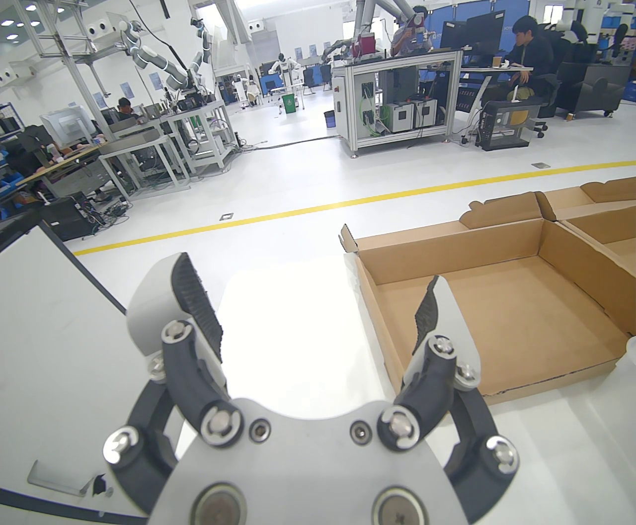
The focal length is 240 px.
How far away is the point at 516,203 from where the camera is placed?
1.378ft

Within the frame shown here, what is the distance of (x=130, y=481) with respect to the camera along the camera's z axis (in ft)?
0.184

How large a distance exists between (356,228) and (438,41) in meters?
2.839

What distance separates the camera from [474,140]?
2.745m

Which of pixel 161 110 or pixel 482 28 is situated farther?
pixel 161 110

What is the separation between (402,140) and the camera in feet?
9.958

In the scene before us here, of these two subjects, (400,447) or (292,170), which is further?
(292,170)

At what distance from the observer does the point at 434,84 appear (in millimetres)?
2874

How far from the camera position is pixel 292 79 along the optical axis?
6144 millimetres

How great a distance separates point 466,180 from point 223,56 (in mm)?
6733

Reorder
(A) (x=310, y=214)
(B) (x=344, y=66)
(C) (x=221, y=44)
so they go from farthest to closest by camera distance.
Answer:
(C) (x=221, y=44)
(B) (x=344, y=66)
(A) (x=310, y=214)

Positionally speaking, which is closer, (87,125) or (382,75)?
(382,75)

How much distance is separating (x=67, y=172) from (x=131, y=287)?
101.22 inches

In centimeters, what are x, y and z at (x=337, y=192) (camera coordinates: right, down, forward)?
(26.5, -69.4, 226.5)

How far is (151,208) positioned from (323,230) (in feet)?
7.807

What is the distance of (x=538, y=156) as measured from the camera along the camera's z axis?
7.167ft

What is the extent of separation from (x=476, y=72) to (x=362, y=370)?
10.696 ft

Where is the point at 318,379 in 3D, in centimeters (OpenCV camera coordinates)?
(1.1, 14.8, 30.6)

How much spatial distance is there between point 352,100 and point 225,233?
6.676ft

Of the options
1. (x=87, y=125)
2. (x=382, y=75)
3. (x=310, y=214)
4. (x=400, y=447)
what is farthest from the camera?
(x=87, y=125)

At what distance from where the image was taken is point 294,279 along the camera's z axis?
1.477 feet

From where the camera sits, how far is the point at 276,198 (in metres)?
2.423

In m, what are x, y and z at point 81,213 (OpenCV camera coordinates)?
(-2.574, -0.590, 2.533)
